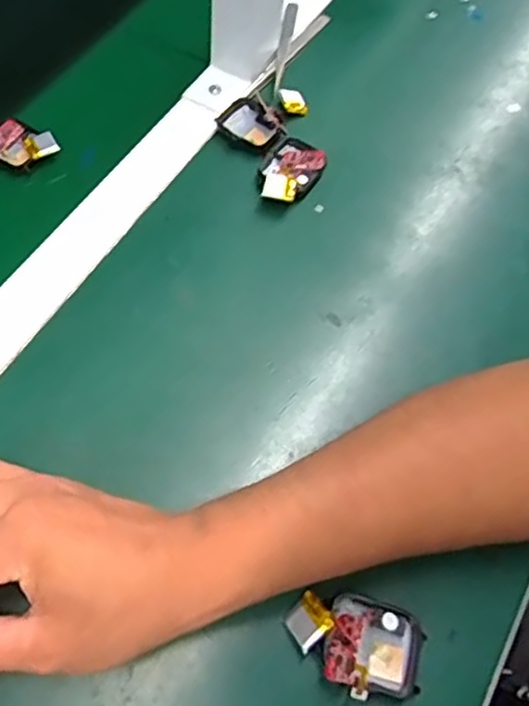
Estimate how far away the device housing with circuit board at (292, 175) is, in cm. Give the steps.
Endpoints: (300, 139), (270, 202)
True size ≈ 4.9 cm
Apparent size = √((300 - 270)² + (202 - 139)²) = 70 px
Focal length ≈ 660 px
Depth = focal length × true size / apparent size = 660 × 4.9 / 70 = 46.2 cm
